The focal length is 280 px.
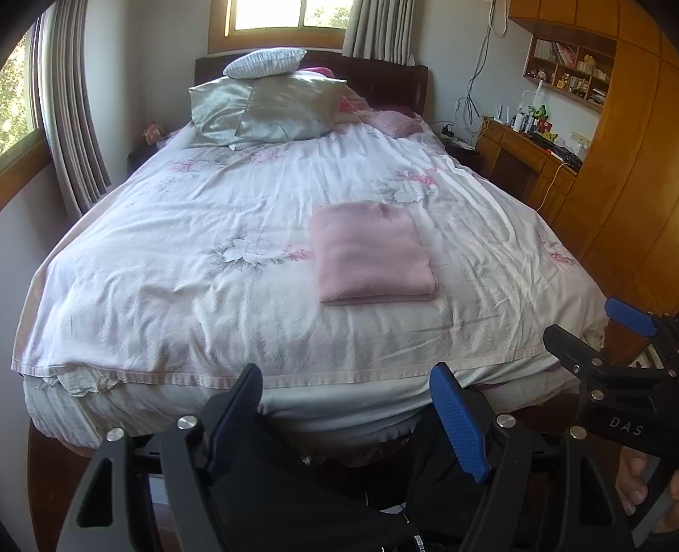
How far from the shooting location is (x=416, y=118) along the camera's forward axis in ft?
5.581

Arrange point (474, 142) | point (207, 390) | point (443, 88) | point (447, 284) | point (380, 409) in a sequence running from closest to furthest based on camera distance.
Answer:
point (207, 390) < point (380, 409) < point (447, 284) < point (443, 88) < point (474, 142)

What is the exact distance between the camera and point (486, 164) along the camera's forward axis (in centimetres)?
220.5

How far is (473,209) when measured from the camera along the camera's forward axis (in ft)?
2.577

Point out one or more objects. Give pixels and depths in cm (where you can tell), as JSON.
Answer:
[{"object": "pink garment", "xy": [372, 252], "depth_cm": 51.0}, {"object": "bed", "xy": [167, 302], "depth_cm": 42.6}, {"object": "dark headboard", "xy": [390, 79], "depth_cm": 173.2}, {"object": "wooden desk", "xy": [523, 164]}, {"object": "smaller striped cushion", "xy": [266, 62]}]

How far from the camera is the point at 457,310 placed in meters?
0.506

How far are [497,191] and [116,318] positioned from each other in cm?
127.6

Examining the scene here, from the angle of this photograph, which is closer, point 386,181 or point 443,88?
point 386,181

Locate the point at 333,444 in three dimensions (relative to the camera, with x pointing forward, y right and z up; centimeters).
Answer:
(50.1, -1.4, -35.5)

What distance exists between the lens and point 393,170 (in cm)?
90.6

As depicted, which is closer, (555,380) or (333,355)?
(333,355)

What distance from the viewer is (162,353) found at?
0.377 m

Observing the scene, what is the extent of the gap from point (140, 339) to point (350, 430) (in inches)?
17.07

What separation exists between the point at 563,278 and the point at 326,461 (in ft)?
3.058

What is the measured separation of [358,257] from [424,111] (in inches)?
89.45

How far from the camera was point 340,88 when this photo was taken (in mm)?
1145

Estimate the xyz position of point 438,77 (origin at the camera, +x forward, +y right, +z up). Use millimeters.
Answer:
(1835, 854, 1768)

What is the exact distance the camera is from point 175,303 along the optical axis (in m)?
0.432
